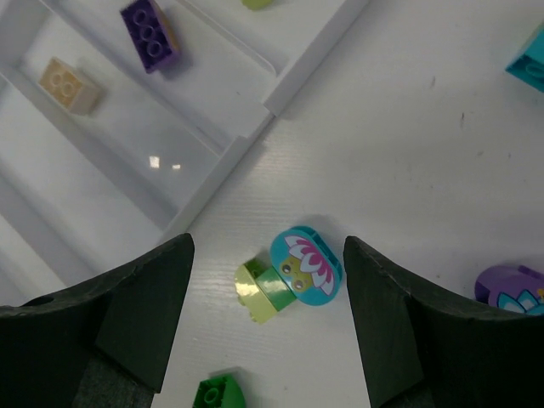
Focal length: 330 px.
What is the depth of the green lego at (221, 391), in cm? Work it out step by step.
Physical size ≈ 3.8 cm
Endpoints: (197, 391), (240, 391)
Size in pixels = 240 − 197 = 43 px
Depth = focal length × physical size ÷ size in pixels = 330 × 3.8 ÷ 43 = 29.2 cm
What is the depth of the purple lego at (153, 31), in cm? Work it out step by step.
Physical size ≈ 3.5 cm
Endpoints: (132, 41), (169, 25)
Size in pixels = √((169 − 132)² + (41 − 25)²) = 40 px
Depth = focal length × physical size ÷ size in pixels = 330 × 3.5 ÷ 40 = 28.9 cm
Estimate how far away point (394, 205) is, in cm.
26.6
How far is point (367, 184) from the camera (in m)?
0.27
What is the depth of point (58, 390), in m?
0.07
